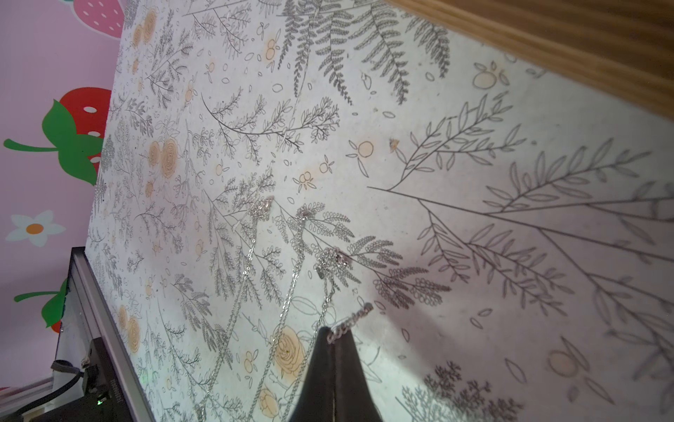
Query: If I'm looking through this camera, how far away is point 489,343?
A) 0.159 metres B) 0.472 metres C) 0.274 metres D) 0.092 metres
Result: D) 0.092 metres
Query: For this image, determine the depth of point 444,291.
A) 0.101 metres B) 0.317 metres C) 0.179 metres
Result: A) 0.101 metres
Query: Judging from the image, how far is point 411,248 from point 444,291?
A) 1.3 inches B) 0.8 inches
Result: B) 0.8 inches
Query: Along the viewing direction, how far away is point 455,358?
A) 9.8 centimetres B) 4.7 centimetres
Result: A) 9.8 centimetres
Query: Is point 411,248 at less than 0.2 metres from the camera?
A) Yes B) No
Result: A) Yes
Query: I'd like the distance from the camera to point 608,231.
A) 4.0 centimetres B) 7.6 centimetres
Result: B) 7.6 centimetres
